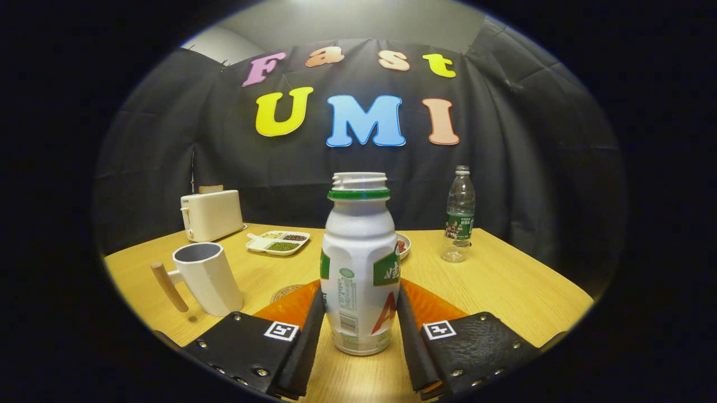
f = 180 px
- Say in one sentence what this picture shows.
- A gripper is at a white plastic bottle on a wooden table, with a mug, a toaster and other items around it and colourful letters on a dark cloth behind.
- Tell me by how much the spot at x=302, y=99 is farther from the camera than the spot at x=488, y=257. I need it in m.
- Approx. 0.336 m
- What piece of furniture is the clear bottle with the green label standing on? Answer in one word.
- Table
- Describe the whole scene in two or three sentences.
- A fisheye view shows a light wooden table with a white open-topped bottle between the two fingers of a black and orange gripper. Around it are a white mug with a wooden handle, a white toaster, a divided dish with small items in it and a clear bottle with a green label. Behind the table hangs a dark cloth with colourful letters spelling "Fast UMI".
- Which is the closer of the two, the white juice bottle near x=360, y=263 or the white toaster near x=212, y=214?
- The white juice bottle
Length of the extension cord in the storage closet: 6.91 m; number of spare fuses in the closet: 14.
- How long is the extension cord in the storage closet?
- The extension cord in the storage closet is 6.91 m long.
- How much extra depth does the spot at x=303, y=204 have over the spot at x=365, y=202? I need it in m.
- Approx. 0.645 m
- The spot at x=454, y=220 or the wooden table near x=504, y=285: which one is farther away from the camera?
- The spot at x=454, y=220
